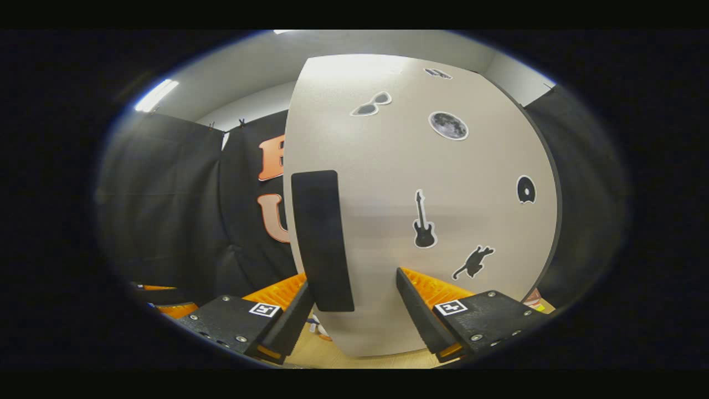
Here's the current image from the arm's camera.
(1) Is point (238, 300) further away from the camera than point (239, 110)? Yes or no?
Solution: No.
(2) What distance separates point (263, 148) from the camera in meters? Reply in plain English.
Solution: It's 0.89 meters away.
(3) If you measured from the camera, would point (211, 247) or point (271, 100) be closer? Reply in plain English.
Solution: Should be point (211, 247).
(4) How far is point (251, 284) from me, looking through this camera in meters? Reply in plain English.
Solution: Close to 0.73 meters.
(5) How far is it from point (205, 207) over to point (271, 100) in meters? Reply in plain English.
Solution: roughly 1.28 meters
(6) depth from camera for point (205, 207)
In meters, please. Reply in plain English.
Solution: Approximately 0.68 meters.
